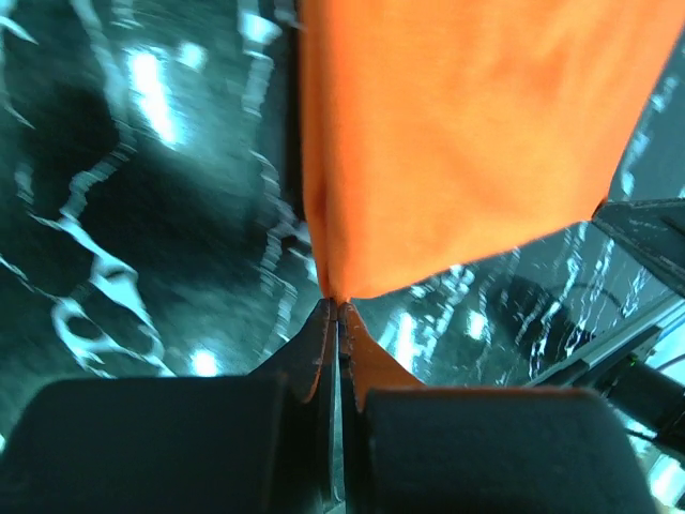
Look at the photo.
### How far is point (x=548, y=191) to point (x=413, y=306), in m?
Around 0.098m.

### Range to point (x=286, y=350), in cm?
Around 9.9cm.

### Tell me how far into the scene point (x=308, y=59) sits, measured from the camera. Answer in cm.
Around 12.6cm.

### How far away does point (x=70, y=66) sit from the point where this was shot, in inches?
Around 3.9in.

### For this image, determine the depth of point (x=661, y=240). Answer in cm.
Around 24.9cm.

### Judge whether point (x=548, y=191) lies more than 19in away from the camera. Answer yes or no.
No.

